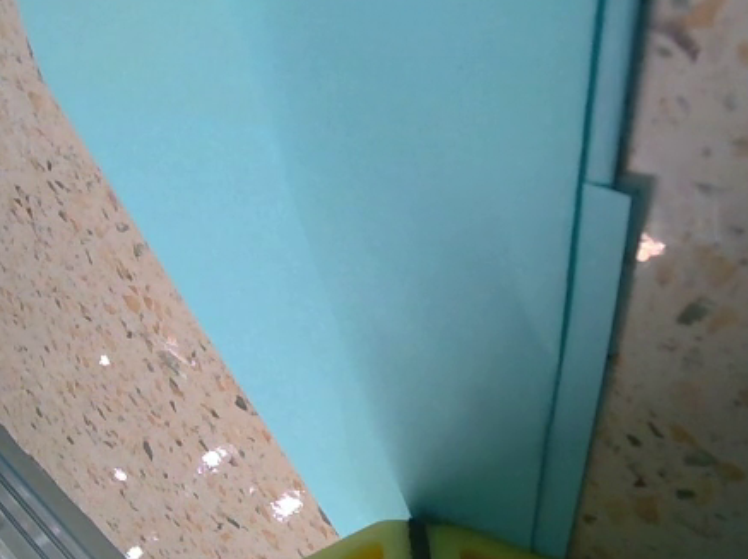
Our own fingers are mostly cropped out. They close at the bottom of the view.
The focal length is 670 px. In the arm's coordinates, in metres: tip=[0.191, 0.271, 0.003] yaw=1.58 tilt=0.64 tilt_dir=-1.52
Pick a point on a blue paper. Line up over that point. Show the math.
Blue paper: at (324, 89)
Going straight down, the gripper lands at: (434, 553)
Offset right in the image ≈ -0.013 m
Offset up in the image ≈ 0.062 m
Image right, in the arm's axes = (cos(yaw), sin(yaw)) = (cos(1.58), sin(1.58)) = (-0.009, 1.000)
Image up, in the arm's axes = (-sin(yaw), cos(yaw)) = (-1.000, -0.009)
Move = offset right × image right + offset up × image up = -0.013 × (-0.009, 1.000) + 0.062 × (-1.000, -0.009) = (-0.062, -0.014) m
New position = tip + move = (0.191, 0.271) + (-0.062, -0.014) = (0.129, 0.257) m
Distance to move = √((-0.062)² + (-0.014)²) = 0.064 m
Lined up before the move (within 0.02 m)? 0.064 ≥ 0.02, so no
